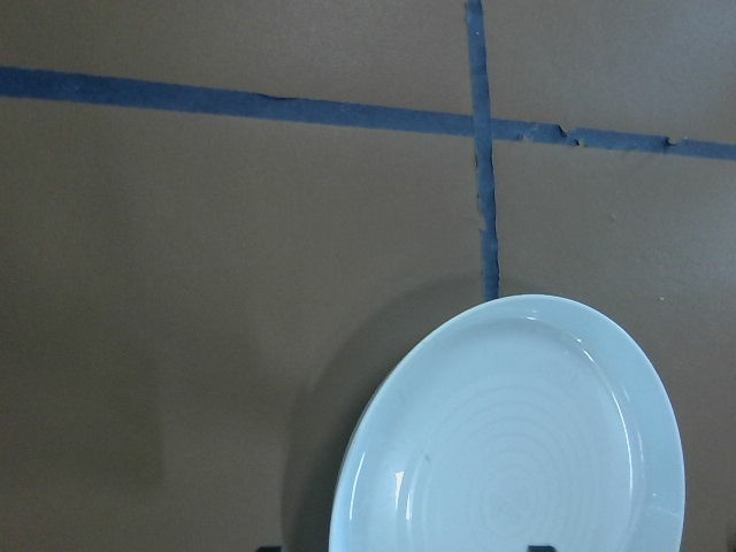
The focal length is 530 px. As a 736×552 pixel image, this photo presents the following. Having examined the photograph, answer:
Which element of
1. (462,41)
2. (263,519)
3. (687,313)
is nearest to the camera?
(263,519)

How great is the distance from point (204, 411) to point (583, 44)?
0.843ft

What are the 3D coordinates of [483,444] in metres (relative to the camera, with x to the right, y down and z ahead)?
(0.052, 0.075, 0.241)

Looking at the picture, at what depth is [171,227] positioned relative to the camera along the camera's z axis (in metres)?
0.194

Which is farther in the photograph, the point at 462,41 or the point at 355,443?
the point at 462,41

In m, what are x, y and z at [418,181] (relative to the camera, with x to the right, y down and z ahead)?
(0.022, -0.043, 0.236)

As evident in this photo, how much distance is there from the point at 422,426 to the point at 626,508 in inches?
5.22

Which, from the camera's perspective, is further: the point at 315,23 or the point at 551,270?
the point at 551,270

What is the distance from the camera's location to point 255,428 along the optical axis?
20.4 cm

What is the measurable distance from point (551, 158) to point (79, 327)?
0.222 m

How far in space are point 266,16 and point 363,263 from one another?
0.105 metres

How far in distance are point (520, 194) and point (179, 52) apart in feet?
0.530

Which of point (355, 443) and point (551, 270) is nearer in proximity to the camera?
point (355, 443)

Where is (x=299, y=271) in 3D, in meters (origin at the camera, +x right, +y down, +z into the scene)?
(-0.027, -0.003, 0.213)

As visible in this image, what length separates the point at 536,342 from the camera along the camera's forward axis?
252 mm

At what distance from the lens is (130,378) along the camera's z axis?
187 mm

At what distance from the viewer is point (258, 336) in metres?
0.205

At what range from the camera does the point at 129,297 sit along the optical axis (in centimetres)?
18.7

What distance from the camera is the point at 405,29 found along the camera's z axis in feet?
0.773

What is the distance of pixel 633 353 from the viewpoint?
0.860 feet

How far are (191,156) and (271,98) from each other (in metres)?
0.040

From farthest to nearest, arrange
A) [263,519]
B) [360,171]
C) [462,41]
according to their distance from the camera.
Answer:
[462,41]
[360,171]
[263,519]

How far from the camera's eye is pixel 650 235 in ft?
0.964
